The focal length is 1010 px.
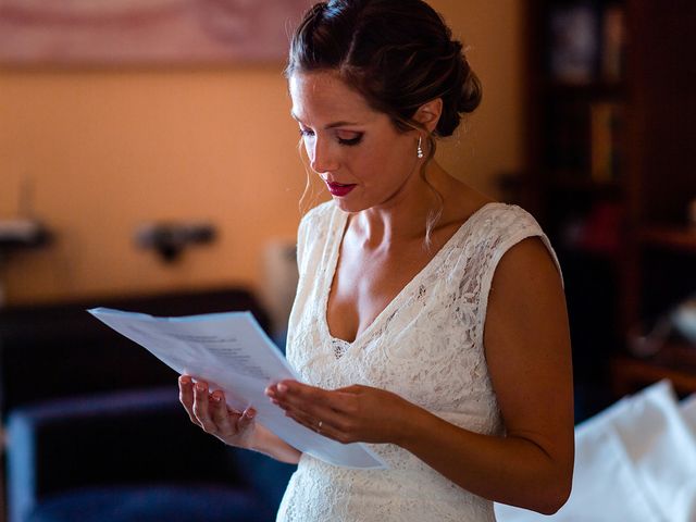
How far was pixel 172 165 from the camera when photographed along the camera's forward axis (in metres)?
3.47

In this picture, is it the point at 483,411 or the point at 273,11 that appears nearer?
the point at 483,411

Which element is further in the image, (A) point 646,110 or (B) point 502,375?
(A) point 646,110

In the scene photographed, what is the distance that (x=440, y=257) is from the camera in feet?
4.13

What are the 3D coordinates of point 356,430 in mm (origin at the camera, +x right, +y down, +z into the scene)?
(8, 172, 1030)

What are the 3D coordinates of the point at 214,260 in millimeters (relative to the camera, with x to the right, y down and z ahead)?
(-472, -2, 3580)

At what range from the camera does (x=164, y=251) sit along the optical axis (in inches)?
136

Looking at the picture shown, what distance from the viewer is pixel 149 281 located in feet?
11.5

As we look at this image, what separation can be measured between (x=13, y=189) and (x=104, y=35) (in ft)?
1.93

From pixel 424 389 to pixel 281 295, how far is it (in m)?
2.33

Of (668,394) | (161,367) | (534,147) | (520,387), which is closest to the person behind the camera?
(520,387)

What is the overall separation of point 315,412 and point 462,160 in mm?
560

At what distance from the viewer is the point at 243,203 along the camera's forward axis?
3.58 m

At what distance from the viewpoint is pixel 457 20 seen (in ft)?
12.2

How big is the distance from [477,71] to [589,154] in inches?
21.7

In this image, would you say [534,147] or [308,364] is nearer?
[308,364]

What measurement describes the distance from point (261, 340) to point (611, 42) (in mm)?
2853

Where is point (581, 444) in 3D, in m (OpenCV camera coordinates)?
(0.46, 0.36, 1.99)

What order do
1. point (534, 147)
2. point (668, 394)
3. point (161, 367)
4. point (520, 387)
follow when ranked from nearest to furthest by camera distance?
point (520, 387)
point (668, 394)
point (161, 367)
point (534, 147)

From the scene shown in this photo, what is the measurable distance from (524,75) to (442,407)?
112 inches

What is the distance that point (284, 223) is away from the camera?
11.9ft

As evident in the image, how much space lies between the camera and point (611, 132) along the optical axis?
360 cm

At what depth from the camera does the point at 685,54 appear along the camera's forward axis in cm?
333
